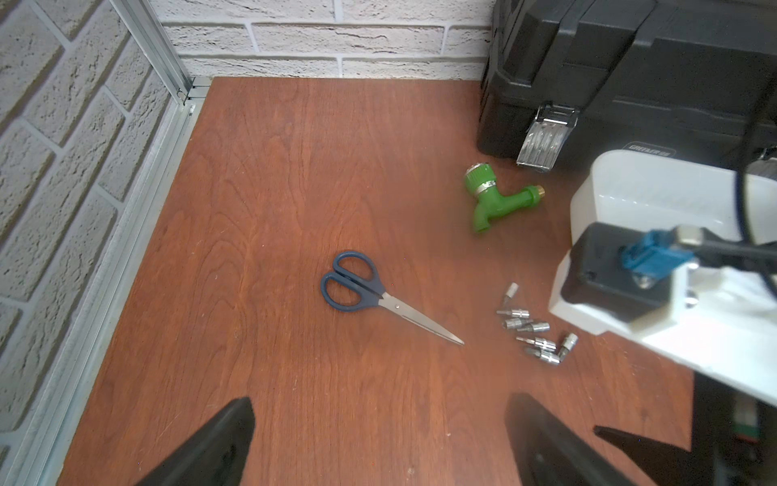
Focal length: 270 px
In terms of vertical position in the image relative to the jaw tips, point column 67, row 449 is further down.
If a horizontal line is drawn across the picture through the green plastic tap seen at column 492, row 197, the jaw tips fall below it.
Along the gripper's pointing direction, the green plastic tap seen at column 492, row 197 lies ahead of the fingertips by 10.8 in.
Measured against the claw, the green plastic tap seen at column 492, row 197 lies right.
